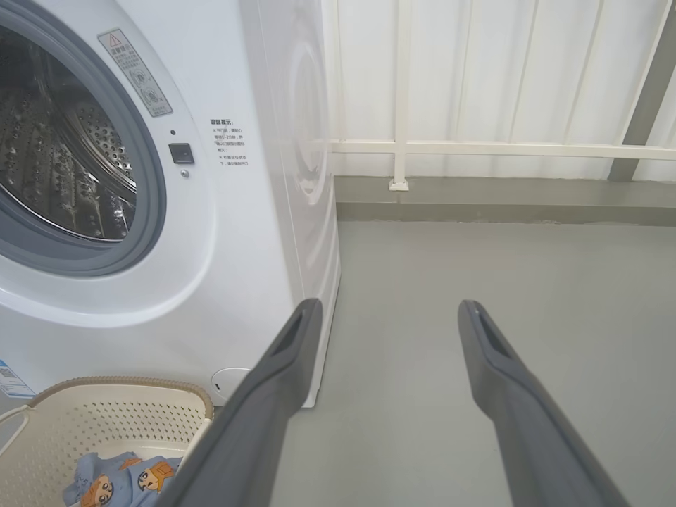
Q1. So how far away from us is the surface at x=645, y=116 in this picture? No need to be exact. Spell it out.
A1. one hundred one centimetres

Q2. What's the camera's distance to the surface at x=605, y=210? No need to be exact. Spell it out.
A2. ninety-nine centimetres

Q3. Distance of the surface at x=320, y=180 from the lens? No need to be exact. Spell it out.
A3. sixty centimetres

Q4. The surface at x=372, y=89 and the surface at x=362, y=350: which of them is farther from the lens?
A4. the surface at x=372, y=89

